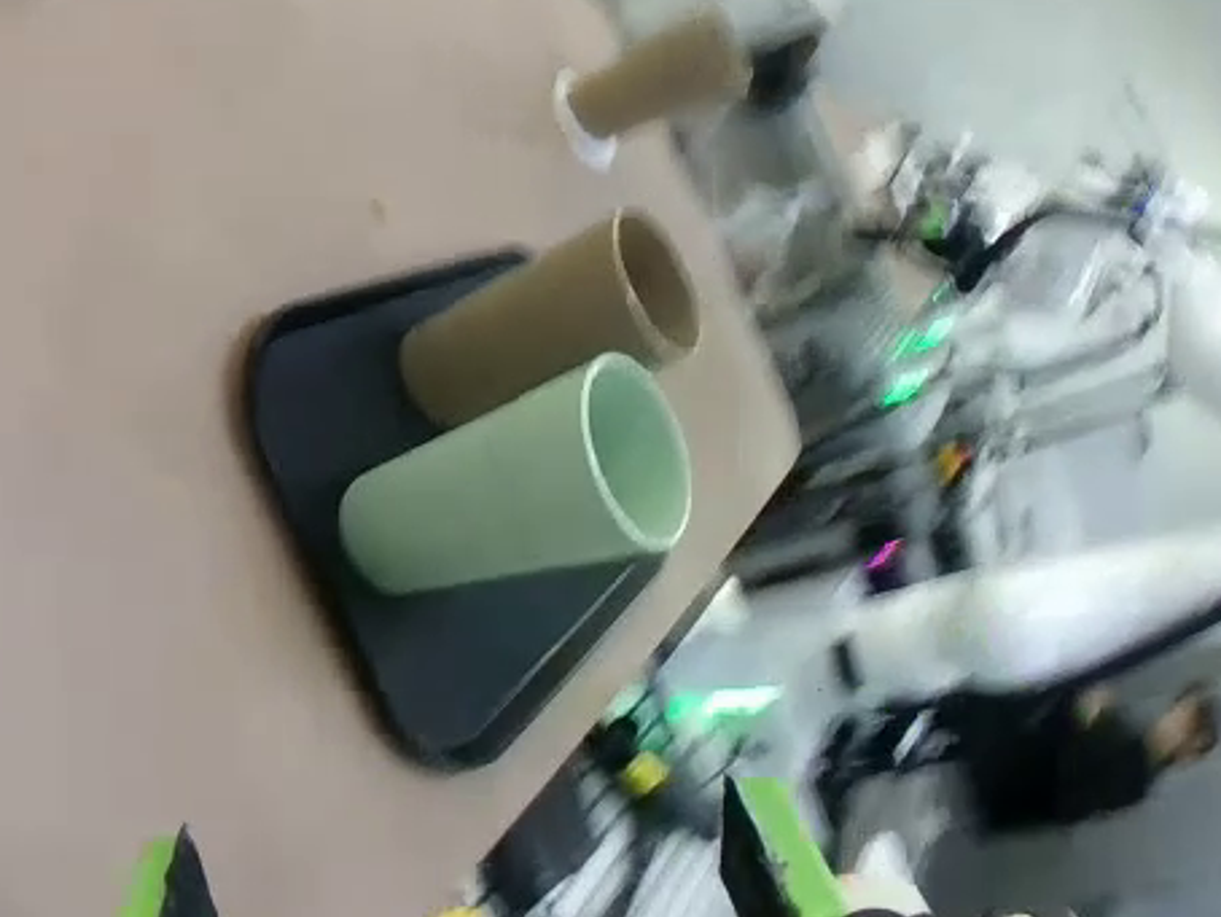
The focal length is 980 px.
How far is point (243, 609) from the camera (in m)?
0.42
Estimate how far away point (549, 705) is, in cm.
59.1
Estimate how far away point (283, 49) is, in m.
0.54
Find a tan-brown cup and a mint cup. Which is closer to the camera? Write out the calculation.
Tan-brown cup: pixel (609, 291), depth ≈ 46.1 cm
Mint cup: pixel (566, 474), depth ≈ 38.2 cm
Compare the depths: 38.2 < 46.1
Closer to the camera: mint cup
